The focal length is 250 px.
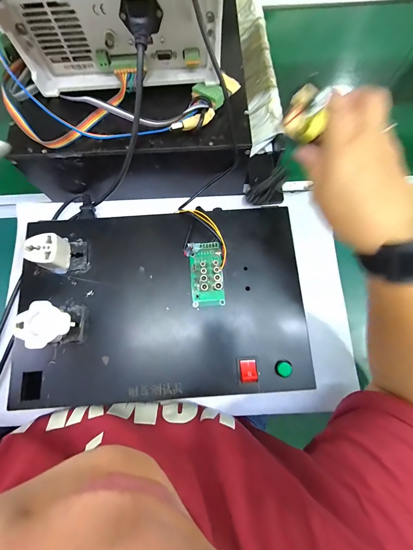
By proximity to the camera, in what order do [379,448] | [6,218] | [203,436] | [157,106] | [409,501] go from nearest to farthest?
[409,501] < [379,448] < [203,436] < [157,106] < [6,218]

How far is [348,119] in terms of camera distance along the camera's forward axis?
0.190 meters

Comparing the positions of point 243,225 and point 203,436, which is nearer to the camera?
point 203,436

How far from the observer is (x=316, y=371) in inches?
14.28

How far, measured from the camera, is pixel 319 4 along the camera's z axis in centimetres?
51.7

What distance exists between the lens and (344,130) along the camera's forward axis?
0.190 meters

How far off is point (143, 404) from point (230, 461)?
130mm

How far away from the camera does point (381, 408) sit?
230 mm

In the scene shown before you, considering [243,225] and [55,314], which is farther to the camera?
[243,225]

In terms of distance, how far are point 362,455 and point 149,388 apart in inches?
8.18

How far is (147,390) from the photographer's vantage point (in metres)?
0.282

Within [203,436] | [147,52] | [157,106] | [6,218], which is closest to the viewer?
[203,436]

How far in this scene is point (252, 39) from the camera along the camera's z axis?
1.412 feet

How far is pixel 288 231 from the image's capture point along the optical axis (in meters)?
0.326

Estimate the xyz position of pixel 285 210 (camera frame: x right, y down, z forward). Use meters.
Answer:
(0.105, -0.086, 0.331)

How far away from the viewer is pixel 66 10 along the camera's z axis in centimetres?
24.2

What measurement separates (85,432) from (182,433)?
0.327ft

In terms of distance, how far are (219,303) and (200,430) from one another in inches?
5.39

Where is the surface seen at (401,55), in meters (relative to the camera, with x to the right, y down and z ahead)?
(0.466, -0.526, 0.595)

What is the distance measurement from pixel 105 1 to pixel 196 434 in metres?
0.437

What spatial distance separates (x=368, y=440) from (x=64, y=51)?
490 millimetres

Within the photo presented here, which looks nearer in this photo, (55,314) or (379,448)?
(379,448)

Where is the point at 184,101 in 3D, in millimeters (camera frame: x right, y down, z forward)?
(-27, -217, 311)
